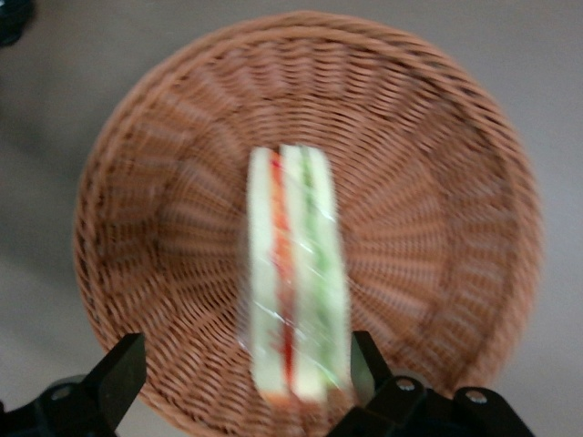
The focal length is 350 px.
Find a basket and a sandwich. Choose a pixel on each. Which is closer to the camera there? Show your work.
Basket: pixel (438, 137), depth: about 23.1 cm
Sandwich: pixel (296, 292), depth: about 17.7 cm
Depths: 17.7 < 23.1
Answer: sandwich
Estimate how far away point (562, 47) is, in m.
0.249
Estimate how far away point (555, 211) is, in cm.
26.7
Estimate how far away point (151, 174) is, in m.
0.242
